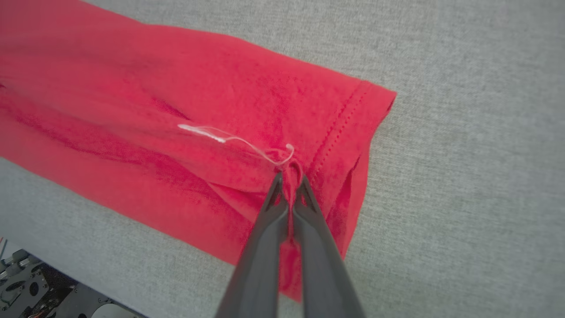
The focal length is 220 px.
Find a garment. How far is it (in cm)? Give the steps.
Pixel: (111, 78)
Endpoints: (143, 223), (202, 32)
Size in pixels = sqrt((202 - 143)**2 + (223 - 32)**2) = 200 px
Real size ~ 12.2 cm
Depth = focal length * real size / size in pixels = 220 * 12.2 / 200 = 13.4 cm
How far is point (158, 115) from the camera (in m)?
0.129
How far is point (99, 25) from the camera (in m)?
0.148
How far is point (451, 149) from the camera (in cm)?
11.1
